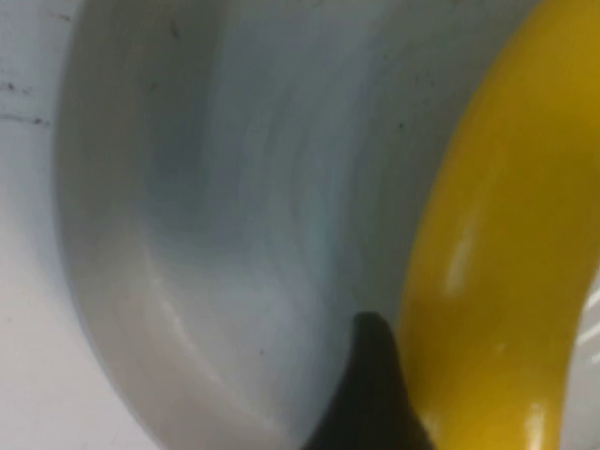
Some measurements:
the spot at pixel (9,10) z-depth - 14.7 cm.
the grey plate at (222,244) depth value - 16.1 cm.
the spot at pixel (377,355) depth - 9.6 cm.
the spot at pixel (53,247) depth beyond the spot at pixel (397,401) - 7.8 cm.
